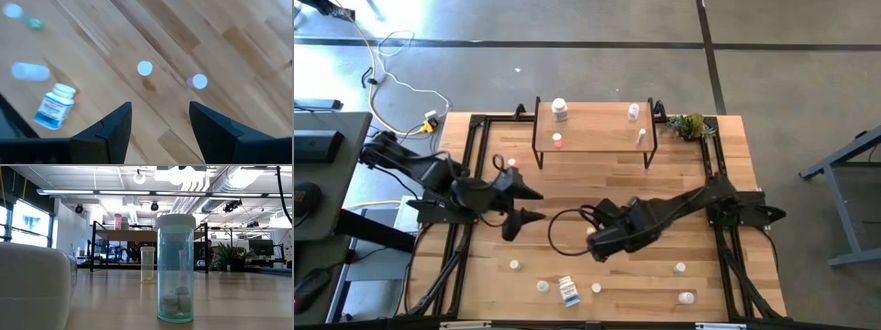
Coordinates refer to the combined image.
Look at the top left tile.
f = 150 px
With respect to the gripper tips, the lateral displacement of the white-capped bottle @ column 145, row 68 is 0.018 m left.
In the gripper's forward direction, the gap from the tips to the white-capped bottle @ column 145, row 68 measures 0.159 m.
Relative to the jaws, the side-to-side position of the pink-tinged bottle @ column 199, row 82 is 0.079 m right.
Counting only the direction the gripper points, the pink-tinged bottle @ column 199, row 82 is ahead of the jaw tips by 0.151 m.
